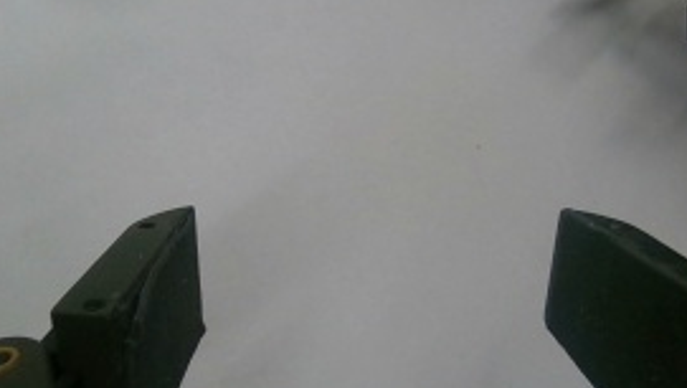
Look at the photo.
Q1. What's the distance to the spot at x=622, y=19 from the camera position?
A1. around 34.8 centimeters

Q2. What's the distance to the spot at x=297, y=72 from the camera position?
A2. around 23.4 centimeters

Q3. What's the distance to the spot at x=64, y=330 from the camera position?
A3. around 6.6 centimeters

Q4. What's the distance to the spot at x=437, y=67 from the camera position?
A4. around 26.7 centimeters

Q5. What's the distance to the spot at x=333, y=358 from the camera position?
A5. around 17.5 centimeters

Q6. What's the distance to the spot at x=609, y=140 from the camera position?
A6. around 28.5 centimeters

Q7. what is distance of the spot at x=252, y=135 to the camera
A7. around 20.9 centimeters

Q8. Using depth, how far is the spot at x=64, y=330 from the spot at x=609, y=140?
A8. around 28.0 centimeters

